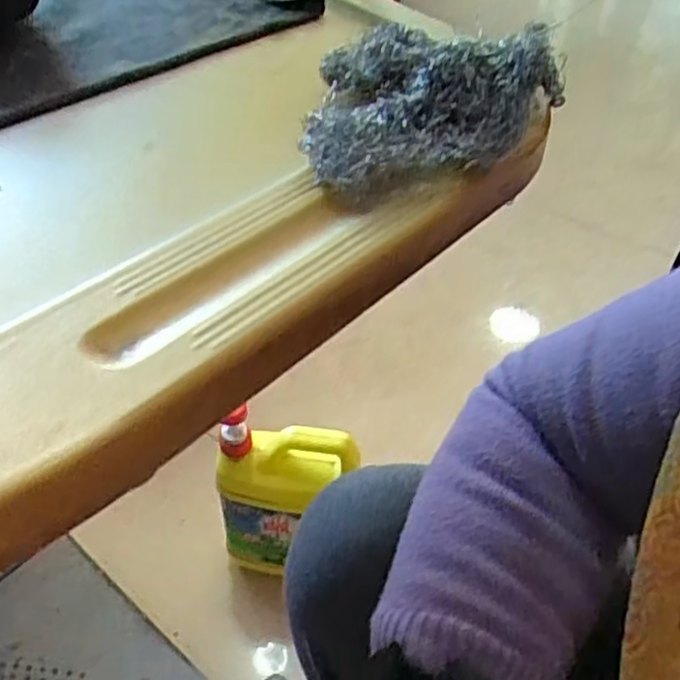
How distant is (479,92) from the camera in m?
0.215

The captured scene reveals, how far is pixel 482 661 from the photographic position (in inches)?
11.47

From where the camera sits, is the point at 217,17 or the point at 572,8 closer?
the point at 217,17

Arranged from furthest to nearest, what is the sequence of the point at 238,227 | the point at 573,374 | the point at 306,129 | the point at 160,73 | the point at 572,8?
the point at 572,8
the point at 573,374
the point at 160,73
the point at 306,129
the point at 238,227

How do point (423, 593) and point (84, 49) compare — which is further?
point (423, 593)

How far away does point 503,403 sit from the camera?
0.361 m

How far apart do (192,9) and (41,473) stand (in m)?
0.240

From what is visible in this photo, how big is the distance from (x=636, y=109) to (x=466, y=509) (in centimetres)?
143.7

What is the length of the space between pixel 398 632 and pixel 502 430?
0.107 meters

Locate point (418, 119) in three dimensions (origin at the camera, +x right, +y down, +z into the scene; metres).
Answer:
(0.023, -0.066, 0.213)

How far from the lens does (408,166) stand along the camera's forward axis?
0.664 ft

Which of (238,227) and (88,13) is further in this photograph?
(88,13)

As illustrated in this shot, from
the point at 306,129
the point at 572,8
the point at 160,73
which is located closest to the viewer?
the point at 306,129

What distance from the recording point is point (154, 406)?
0.145 metres

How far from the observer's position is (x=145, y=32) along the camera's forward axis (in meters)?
0.290

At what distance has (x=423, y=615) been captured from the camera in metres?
0.304

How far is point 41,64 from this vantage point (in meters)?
0.274

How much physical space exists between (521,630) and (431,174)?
0.199 meters

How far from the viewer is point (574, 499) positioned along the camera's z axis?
328mm

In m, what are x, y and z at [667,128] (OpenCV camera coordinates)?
(0.725, -0.468, 1.586)

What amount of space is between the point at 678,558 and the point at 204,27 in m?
0.262

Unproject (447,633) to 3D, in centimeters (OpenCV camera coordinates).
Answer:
(4.5, 12.2, 29.7)

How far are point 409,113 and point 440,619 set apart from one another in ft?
0.674
